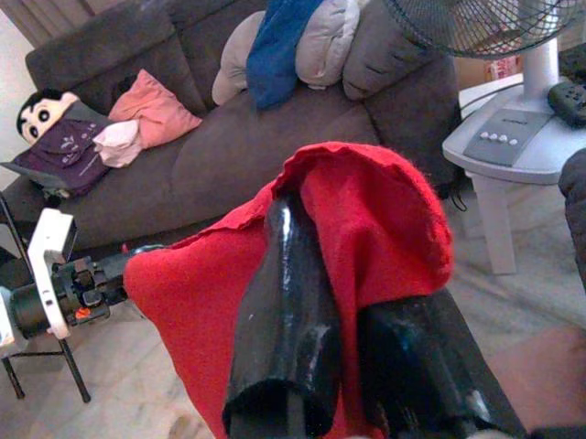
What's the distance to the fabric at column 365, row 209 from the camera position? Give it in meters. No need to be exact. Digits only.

0.06

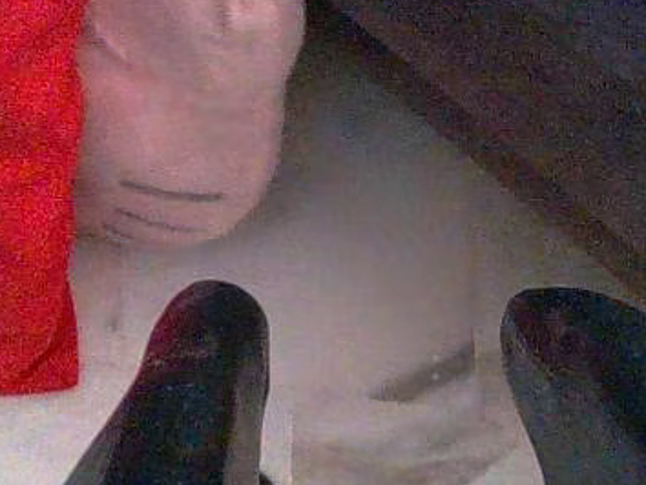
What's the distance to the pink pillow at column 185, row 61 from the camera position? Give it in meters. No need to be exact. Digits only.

0.42

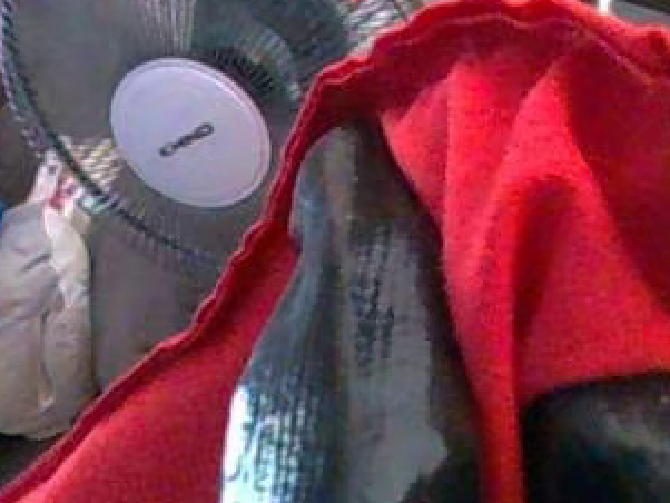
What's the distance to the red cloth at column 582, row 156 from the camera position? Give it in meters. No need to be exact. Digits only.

0.06

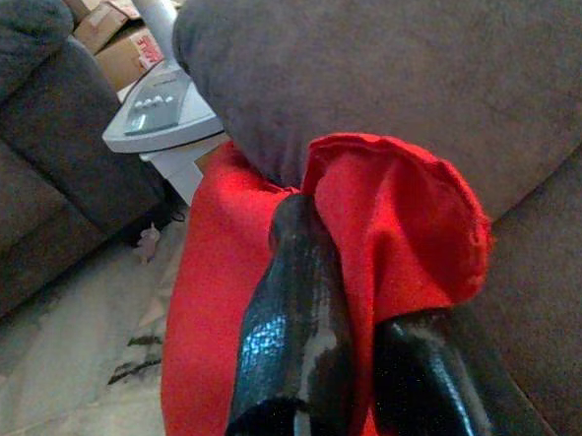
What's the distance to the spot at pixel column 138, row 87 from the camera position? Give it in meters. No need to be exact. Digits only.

0.67

